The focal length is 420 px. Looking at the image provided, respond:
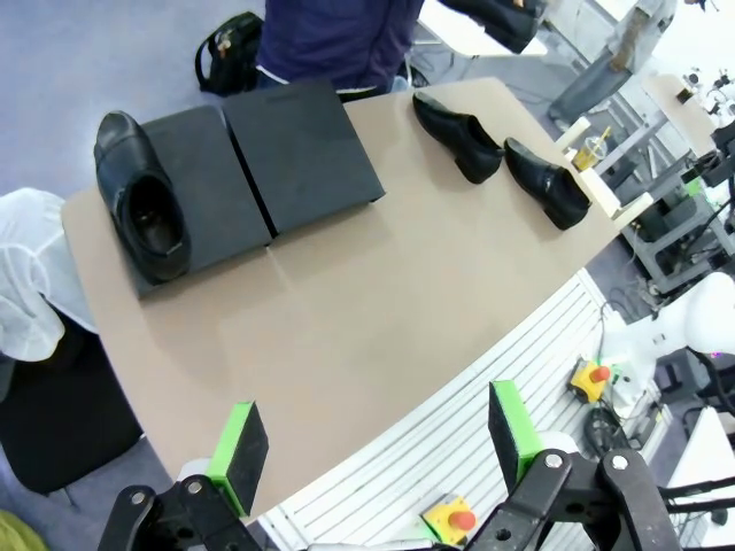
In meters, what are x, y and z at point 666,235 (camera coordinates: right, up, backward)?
(1.892, 0.305, -2.198)

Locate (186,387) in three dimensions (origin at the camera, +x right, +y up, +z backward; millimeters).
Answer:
(-263, -148, -541)

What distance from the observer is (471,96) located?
103.8cm

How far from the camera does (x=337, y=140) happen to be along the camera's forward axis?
692mm

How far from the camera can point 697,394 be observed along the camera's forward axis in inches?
82.28

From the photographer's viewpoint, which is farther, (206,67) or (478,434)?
(206,67)

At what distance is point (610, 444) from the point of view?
87.2cm

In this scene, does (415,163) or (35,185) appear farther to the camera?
(35,185)

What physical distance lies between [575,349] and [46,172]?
86.34 inches

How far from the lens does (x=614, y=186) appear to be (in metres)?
2.569

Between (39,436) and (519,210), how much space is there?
1329 millimetres

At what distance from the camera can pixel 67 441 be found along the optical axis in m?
0.804

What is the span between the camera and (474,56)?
46.07 inches

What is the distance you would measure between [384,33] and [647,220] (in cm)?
240.9

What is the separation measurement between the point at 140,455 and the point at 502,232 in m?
1.313

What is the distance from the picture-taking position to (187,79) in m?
1.924

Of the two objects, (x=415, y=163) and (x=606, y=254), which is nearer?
(x=415, y=163)

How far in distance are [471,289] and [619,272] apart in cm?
210.9

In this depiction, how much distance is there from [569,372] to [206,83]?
2.094 m

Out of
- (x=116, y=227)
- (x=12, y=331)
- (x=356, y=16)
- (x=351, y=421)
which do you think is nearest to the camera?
(x=116, y=227)

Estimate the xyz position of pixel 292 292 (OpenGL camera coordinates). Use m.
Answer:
(-0.126, -0.014, -0.654)

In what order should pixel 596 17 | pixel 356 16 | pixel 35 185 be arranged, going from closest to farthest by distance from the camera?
pixel 356 16
pixel 35 185
pixel 596 17

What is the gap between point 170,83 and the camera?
1879 millimetres
